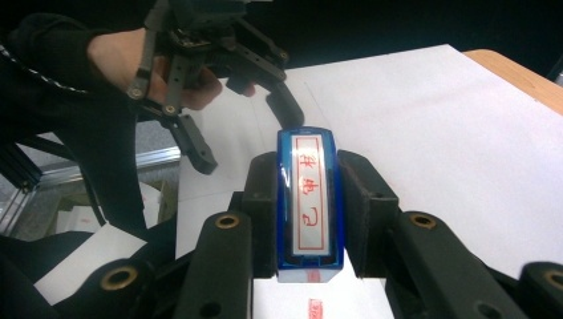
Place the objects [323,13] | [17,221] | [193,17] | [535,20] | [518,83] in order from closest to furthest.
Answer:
1. [193,17]
2. [518,83]
3. [323,13]
4. [535,20]
5. [17,221]

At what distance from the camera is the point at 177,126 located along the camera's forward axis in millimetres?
201

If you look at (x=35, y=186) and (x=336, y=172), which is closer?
(x=336, y=172)

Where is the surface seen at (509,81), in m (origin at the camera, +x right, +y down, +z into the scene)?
(0.379, -0.128, 0.475)

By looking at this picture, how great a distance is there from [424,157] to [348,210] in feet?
0.97

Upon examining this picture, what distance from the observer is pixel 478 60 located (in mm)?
530

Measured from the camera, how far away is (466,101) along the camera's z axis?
414 mm

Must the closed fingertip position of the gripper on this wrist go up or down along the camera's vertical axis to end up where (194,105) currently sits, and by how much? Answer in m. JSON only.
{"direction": "up", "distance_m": 0.057}

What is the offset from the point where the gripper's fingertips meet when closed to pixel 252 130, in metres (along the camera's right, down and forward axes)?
(-0.047, -0.045, 0.282)

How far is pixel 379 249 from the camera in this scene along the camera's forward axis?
7.6 centimetres

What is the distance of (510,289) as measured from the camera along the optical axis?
0.200ft

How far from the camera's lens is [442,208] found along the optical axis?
28.9 cm

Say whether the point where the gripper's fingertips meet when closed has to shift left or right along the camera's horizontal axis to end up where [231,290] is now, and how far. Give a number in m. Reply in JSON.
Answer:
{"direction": "left", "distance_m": 0.017}

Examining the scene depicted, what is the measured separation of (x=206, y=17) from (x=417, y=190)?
260 mm

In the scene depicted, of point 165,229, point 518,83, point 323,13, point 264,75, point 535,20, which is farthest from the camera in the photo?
point 535,20

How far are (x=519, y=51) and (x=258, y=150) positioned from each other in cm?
103.0

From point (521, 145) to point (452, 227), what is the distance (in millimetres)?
168

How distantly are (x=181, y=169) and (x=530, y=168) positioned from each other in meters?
0.40

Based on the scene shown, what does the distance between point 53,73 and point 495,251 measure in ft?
1.38

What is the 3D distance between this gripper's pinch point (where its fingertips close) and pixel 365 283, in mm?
172

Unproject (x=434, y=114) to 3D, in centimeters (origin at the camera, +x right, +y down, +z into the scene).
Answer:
(21.2, -6.1, 39.6)

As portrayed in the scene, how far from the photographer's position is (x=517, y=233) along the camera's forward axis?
26.4 cm

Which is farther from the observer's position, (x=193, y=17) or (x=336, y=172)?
(x=193, y=17)

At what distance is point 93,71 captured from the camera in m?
0.25

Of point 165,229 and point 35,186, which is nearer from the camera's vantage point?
point 165,229

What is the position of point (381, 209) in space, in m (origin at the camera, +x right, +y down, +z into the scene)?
(0.026, 0.013, 0.073)

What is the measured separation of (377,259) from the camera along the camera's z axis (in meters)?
0.08
